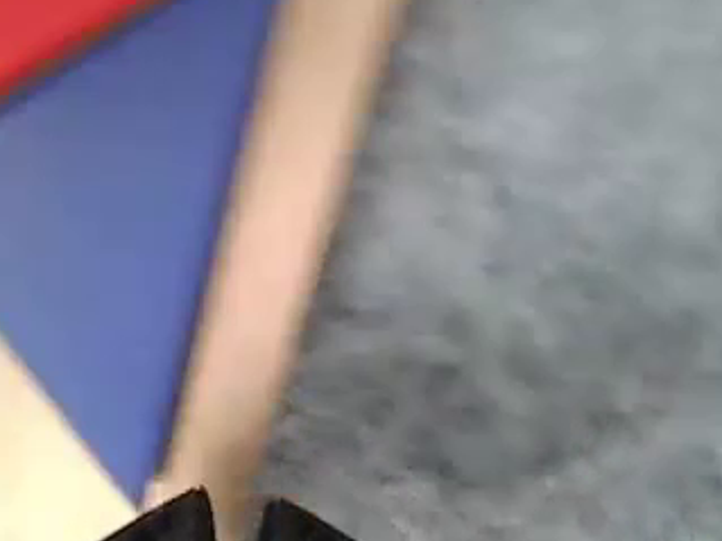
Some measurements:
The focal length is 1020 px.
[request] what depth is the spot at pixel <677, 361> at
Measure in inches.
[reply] 5.1 in
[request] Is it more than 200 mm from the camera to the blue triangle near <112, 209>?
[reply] no
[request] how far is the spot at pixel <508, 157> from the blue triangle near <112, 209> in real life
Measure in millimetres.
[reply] 45 mm
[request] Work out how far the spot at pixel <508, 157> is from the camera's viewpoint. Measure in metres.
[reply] 0.118 m
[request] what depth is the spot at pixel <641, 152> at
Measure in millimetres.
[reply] 119 mm
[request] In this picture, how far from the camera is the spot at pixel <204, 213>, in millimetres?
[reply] 106 mm
